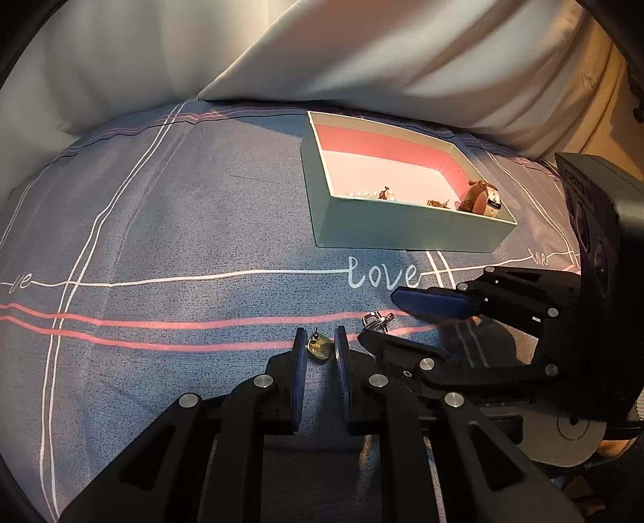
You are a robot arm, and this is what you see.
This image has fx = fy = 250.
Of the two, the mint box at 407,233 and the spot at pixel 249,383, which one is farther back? The mint box at 407,233.
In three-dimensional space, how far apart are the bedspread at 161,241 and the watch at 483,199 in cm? About 28.8 cm.
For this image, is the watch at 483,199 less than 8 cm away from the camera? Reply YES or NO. NO.
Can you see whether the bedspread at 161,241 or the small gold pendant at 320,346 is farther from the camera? The bedspread.
